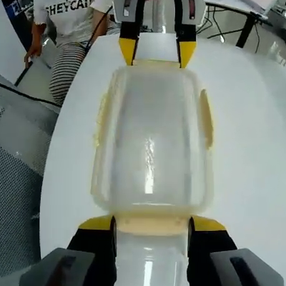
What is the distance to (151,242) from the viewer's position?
6.83 inches

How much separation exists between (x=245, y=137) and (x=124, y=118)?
21.0cm

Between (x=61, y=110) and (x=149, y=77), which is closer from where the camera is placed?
(x=149, y=77)

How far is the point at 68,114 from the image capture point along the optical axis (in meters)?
0.258

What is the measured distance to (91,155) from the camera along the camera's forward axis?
225 millimetres

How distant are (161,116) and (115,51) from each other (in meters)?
0.254

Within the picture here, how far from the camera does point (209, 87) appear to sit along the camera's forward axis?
0.884ft

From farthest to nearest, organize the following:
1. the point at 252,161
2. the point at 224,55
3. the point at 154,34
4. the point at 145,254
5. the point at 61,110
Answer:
the point at 154,34 → the point at 224,55 → the point at 61,110 → the point at 252,161 → the point at 145,254

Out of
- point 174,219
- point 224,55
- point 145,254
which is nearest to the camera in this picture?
point 174,219

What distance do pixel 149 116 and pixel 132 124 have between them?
2.4 centimetres

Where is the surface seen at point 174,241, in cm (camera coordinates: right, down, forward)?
(4.2, 13.4, 17.2)

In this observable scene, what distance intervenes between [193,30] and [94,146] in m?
0.211

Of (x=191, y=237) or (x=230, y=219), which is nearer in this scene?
(x=191, y=237)

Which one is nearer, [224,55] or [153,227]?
[153,227]

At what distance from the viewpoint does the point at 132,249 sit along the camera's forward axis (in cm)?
17.0

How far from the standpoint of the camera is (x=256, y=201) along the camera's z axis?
183 millimetres

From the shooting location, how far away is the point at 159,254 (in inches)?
6.52

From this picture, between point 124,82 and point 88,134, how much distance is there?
0.335 feet

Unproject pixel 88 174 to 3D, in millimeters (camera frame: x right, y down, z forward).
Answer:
(-81, 47, 214)

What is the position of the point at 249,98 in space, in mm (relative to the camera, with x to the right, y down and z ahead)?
(230, -101, 260)

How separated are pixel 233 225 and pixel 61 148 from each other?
0.303m

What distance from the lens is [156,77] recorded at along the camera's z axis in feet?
0.698

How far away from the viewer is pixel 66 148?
0.232 meters
